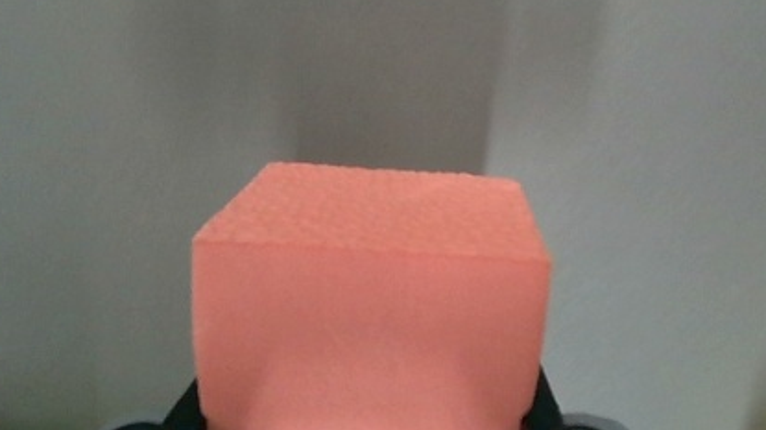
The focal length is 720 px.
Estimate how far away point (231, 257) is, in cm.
11.2
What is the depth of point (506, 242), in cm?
12.2
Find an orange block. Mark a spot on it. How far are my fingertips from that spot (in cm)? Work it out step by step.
Where the fingertips would meet: pixel (376, 401), depth ≈ 16.4 cm
Orange block: pixel (371, 299), depth ≈ 11.4 cm
Ahead = object depth - fingertip depth = 11.4 - 16.4 = -5.0 cm
Right of the fingertips ≈ 0.3 cm
Down from the fingertips ≈ -3.5 cm
Distance = √(ahead² + right² + down²) = √((-5.0)² + 0.3² + (-3.5)²) = 6.1 cm
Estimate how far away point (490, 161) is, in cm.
23.4
